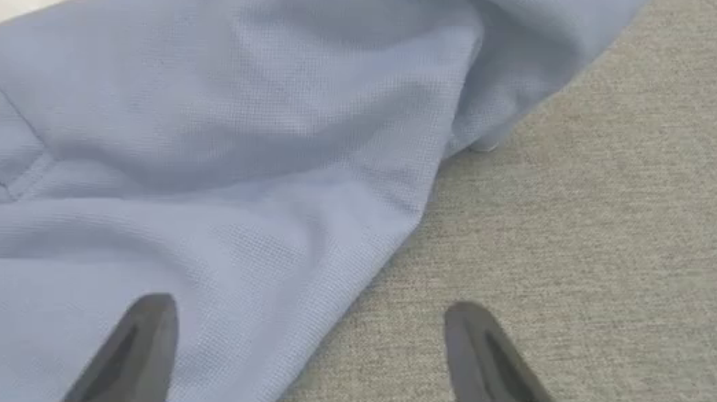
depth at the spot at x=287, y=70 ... 0.190 m
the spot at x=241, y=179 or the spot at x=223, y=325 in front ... the spot at x=223, y=325
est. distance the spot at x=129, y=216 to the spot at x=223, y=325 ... 0.043 m
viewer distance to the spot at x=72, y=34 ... 0.203 m
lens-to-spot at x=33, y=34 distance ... 0.206 m
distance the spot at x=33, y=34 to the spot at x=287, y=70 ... 0.085 m
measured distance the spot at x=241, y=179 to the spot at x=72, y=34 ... 0.069 m
